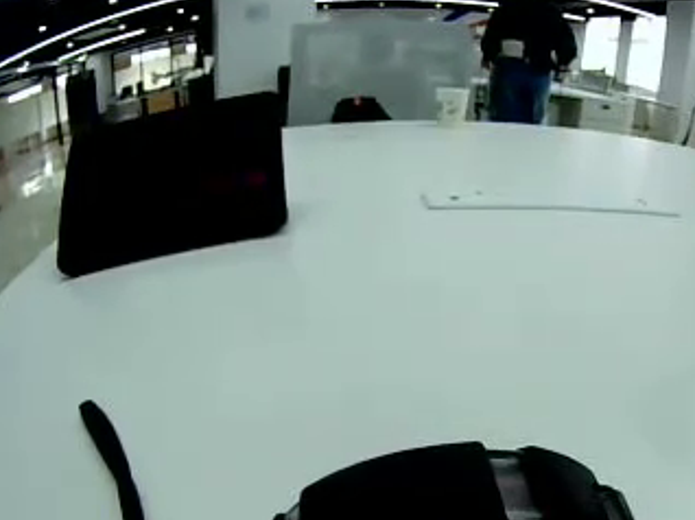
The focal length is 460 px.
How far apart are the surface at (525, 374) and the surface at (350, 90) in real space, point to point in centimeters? 101.9 centimeters.
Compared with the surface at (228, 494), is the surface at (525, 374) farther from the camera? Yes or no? Yes.
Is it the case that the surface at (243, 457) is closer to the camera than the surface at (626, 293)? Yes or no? Yes.
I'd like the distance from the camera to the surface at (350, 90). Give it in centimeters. 111.4 centimeters.
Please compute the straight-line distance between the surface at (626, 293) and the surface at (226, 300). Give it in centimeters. 28.2 centimeters.
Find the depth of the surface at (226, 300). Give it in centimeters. 31.3 centimeters.
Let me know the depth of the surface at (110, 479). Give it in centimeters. 17.5 centimeters.
